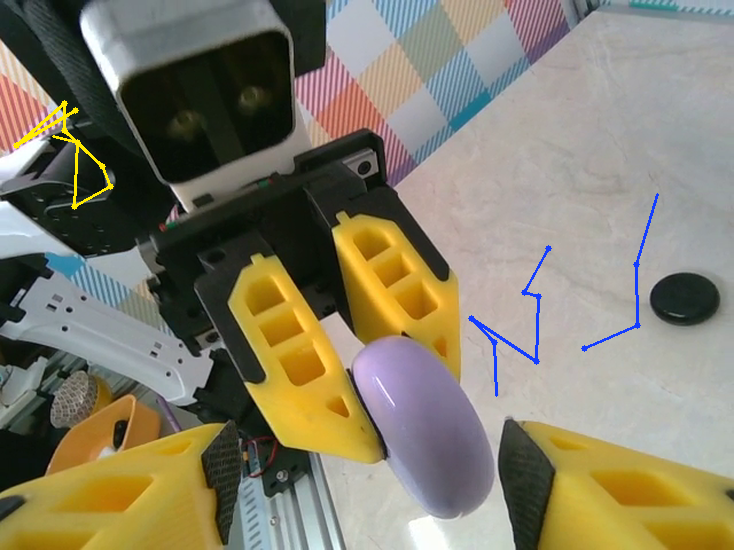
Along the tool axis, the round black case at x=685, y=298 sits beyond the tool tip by 0.265 metres.
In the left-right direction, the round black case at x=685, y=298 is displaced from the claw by 0.272 metres to the right.
